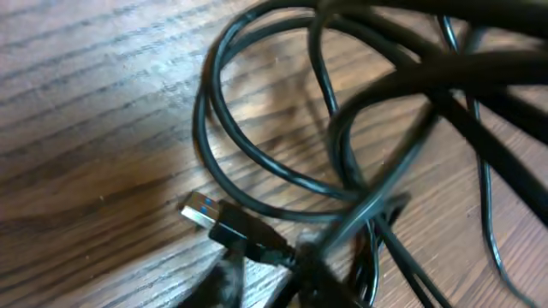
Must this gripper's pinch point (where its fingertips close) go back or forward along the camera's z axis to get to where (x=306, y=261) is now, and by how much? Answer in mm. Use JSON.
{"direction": "back", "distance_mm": 17}

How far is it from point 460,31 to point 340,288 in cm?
19.0

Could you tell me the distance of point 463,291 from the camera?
0.647 feet

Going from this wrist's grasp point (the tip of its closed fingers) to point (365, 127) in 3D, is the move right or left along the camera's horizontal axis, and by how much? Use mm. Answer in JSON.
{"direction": "right", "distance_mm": 47}

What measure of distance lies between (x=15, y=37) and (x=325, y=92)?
109 millimetres

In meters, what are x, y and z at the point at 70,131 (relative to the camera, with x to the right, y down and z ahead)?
(-0.065, -0.007, 0.088)

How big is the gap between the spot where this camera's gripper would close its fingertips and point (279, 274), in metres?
0.04

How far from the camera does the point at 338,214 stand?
135mm

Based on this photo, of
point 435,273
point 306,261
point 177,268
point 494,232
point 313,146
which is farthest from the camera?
point 494,232

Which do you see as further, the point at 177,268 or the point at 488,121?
the point at 488,121

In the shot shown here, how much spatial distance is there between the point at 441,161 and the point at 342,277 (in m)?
0.10

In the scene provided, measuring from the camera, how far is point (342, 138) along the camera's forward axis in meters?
0.13

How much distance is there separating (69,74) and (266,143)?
2.82 inches

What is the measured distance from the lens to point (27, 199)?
8.4 cm

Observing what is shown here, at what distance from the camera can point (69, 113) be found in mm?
87

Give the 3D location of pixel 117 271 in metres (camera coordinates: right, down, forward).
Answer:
(-0.055, 0.041, 0.097)

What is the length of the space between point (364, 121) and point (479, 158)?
0.11 meters

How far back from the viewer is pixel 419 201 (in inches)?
6.56

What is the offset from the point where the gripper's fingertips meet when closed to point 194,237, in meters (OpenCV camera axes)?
(-0.030, -0.001, 0.013)

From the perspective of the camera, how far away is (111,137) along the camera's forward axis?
0.09 metres

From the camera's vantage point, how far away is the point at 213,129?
4.25 inches

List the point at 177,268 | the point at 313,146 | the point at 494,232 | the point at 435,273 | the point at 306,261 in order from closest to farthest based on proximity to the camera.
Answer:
the point at 306,261 → the point at 177,268 → the point at 313,146 → the point at 435,273 → the point at 494,232

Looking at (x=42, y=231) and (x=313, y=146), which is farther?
(x=313, y=146)

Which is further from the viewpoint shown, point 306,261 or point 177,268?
point 177,268

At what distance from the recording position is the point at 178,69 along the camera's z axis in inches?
3.95

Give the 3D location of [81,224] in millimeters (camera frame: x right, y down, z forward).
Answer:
(-64, 23, 91)

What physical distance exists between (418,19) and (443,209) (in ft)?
0.39
